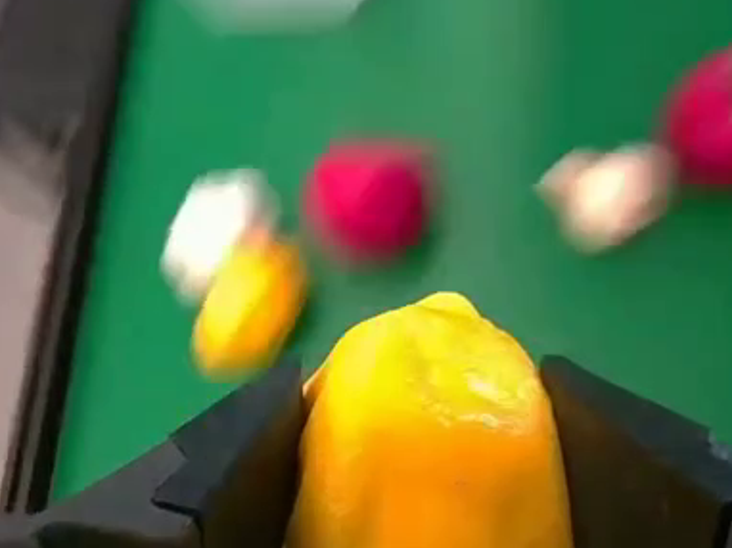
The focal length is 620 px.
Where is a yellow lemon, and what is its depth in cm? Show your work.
Location: (430, 543)
Edge pixels: (301, 460), (560, 460)
Apparent size = 560 - 301 = 259 px
Physical size ≈ 3.7 cm
Depth = focal length * physical size / apparent size = 620 * 3.7 / 259 = 8.9 cm
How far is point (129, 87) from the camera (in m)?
0.46
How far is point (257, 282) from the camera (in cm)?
33.6
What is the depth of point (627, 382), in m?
0.32
